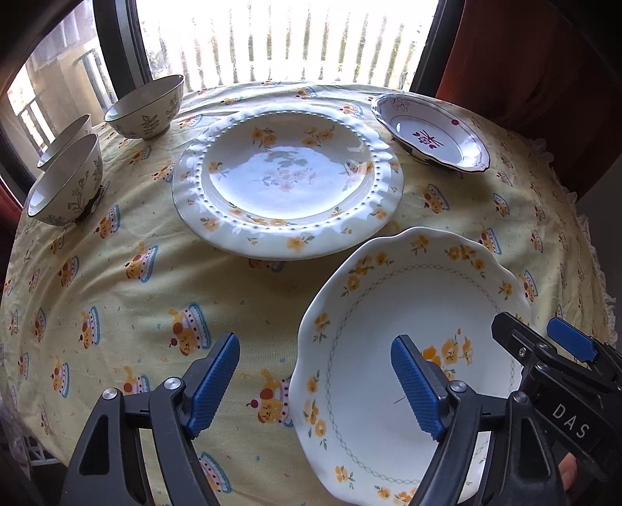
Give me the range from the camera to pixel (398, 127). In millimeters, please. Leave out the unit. 265
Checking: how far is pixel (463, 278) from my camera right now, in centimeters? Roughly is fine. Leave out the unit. 17
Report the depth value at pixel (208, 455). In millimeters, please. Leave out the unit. 119
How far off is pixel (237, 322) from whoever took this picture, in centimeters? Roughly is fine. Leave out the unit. 16
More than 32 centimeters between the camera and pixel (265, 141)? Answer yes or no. no
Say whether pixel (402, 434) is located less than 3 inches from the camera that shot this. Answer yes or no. no
